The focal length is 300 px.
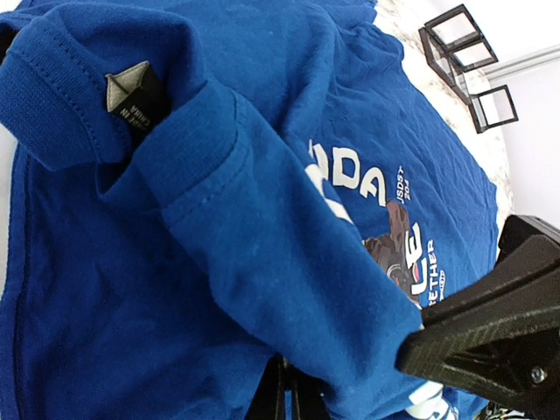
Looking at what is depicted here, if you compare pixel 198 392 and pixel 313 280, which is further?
pixel 198 392

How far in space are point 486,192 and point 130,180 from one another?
0.474 meters

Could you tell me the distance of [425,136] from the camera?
0.881 feet

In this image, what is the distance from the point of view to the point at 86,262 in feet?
0.309

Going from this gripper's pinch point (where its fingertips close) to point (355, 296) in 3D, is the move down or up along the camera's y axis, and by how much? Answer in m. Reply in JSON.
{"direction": "up", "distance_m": 0.032}

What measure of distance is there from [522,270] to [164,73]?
0.140 meters

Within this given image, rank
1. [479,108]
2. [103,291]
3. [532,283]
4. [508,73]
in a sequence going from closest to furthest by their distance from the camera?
[532,283] → [103,291] → [479,108] → [508,73]

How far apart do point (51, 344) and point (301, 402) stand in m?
0.096

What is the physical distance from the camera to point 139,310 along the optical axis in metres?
0.103

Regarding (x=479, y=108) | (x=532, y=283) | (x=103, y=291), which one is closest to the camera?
(x=532, y=283)

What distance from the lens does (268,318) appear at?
0.078m

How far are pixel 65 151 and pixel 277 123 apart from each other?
107 millimetres

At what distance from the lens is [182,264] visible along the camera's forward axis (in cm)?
11.5

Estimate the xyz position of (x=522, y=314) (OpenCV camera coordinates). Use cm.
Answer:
(7.1, 3.0, 6.5)

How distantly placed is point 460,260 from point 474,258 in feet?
0.176

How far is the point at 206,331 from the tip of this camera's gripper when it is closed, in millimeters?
43

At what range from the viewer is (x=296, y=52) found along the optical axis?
17.0cm

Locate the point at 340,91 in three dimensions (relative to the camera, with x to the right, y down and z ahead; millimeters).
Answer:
(39, -87, 193)

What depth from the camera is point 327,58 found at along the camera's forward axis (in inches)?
7.11

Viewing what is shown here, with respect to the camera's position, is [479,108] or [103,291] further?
[479,108]

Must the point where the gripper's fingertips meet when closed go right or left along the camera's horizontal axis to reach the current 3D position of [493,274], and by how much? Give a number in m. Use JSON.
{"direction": "right", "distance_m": 0.072}

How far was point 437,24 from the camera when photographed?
12.47 inches

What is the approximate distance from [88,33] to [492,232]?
1.652ft

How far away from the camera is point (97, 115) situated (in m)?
0.079

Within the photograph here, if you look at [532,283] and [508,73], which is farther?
[508,73]

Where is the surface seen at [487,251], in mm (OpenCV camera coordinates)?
(295, 53, 361)

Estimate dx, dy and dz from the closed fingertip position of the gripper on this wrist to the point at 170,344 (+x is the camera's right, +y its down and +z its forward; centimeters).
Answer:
(-4.8, 0.0, 1.4)
